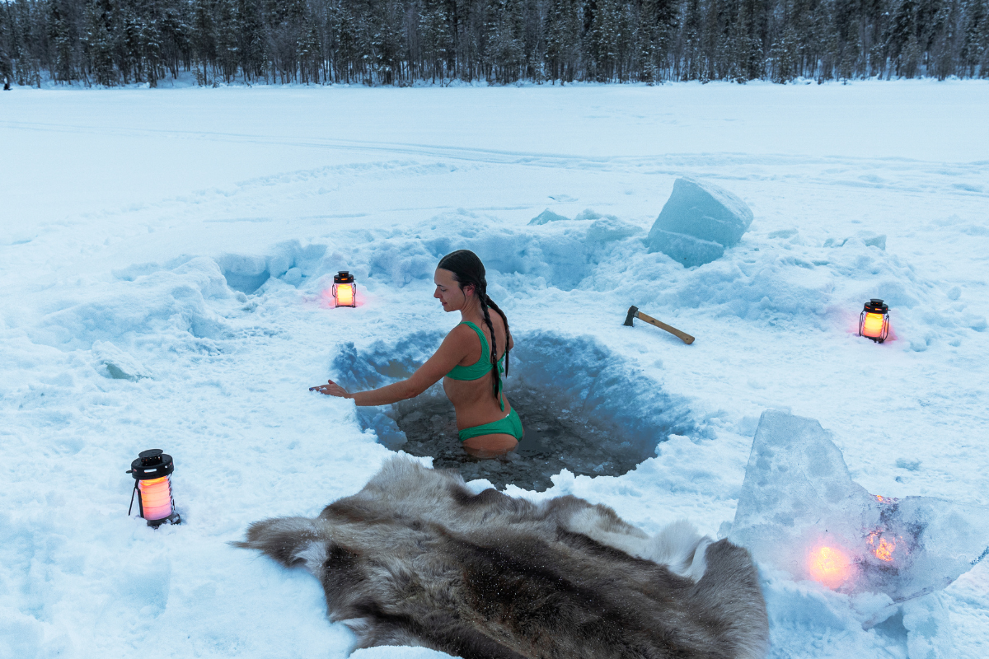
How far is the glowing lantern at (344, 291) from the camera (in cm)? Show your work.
Edge pixels: (344, 270), (344, 306)
True size ≈ 28.4 cm
Size in the image = 306 - 270 = 36 px
Focal length ≈ 600 px
Distance = focal length × true size / size in the image = 600 × 28.4 / 36 = 473.3 cm
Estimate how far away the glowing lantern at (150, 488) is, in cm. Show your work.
Edge pixels: (147, 449), (158, 526)
True size ≈ 29.0 cm
Size in the image = √((158 - 147)² + (526 - 449)²) = 78 px
Distance = focal length × true size / size in the image = 600 × 29.0 / 78 = 223.1 cm
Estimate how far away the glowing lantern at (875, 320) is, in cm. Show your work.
Edge pixels: (875, 298), (875, 342)
True size ≈ 29.9 cm
Size in the image = 342 - 298 = 44 px
Distance = focal length × true size / size in the image = 600 × 29.9 / 44 = 407.7 cm
